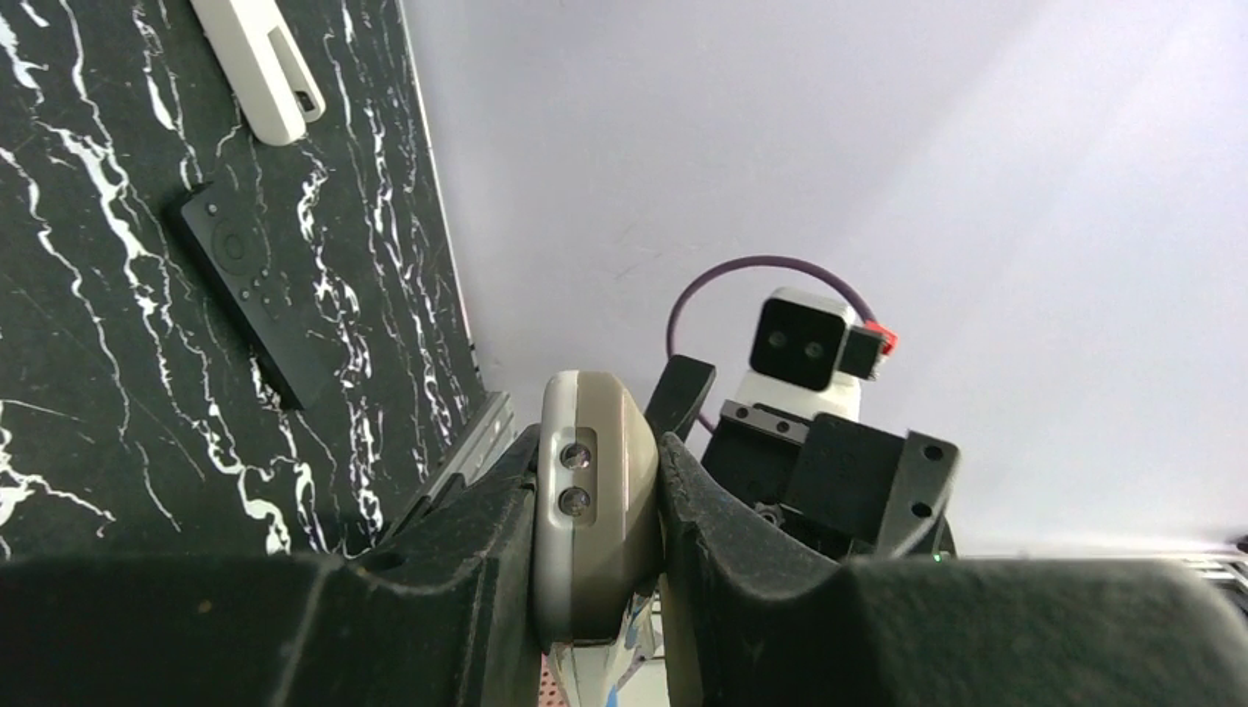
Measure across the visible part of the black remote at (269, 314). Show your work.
Physical size ≈ 15.4 cm
Edges: (192, 192), (319, 392)
Size in pixels = √((319 - 192)² + (392 - 192)²) = 237 px
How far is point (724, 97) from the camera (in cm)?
67.8
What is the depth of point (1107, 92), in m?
0.619
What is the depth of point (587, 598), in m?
0.100
